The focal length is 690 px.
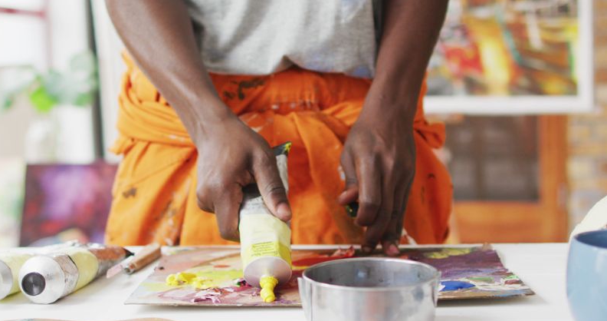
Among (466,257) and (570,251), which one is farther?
(466,257)

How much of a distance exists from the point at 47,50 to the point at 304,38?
267 cm

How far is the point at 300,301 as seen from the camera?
0.62m

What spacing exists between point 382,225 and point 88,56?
2.34 metres

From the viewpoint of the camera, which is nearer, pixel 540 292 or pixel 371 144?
pixel 540 292

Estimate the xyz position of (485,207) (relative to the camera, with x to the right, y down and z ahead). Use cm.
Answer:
(83, 22, 316)

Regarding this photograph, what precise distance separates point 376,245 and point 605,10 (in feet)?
8.49

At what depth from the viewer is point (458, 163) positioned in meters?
3.15

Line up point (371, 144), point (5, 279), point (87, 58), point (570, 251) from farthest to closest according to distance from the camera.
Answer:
point (87, 58), point (371, 144), point (5, 279), point (570, 251)

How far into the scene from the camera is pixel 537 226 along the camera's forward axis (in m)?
3.13

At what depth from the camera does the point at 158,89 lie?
0.92 metres

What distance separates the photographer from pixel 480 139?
123 inches

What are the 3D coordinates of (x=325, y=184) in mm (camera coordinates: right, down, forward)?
(29, 32, 922)

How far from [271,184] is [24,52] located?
109 inches

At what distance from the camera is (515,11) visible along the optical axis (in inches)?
114

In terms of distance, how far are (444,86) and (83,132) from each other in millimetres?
1739

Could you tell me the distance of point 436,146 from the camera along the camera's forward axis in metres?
1.08

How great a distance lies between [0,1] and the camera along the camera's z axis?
2.97 metres

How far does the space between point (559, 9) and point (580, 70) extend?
264 mm

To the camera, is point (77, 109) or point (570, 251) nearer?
point (570, 251)

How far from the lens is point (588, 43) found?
109 inches

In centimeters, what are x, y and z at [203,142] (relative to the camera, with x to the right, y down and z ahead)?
(-12, -2, 83)

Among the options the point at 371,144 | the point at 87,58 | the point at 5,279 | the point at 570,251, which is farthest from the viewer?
the point at 87,58
